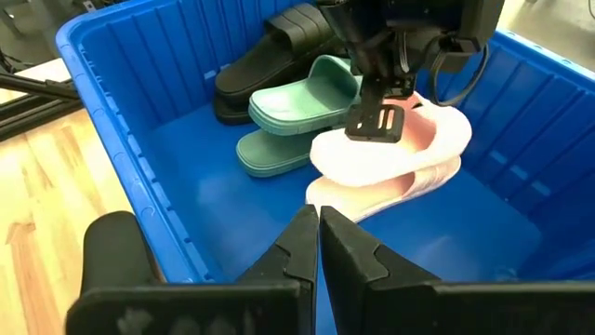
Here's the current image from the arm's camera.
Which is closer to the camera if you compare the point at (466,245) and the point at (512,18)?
the point at (466,245)
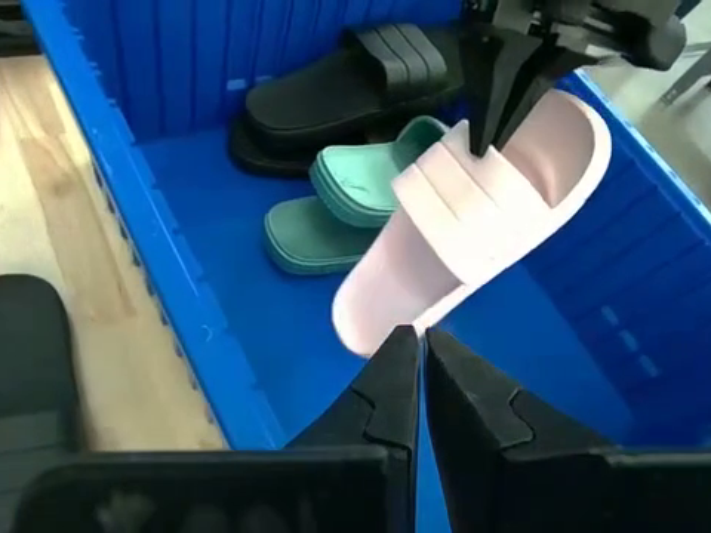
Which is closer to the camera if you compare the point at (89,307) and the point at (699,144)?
the point at (89,307)
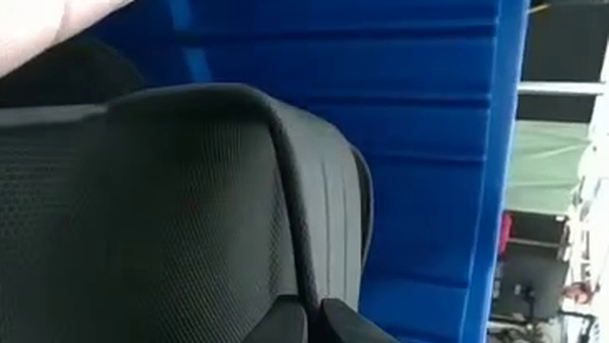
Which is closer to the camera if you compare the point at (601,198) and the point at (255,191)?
the point at (255,191)
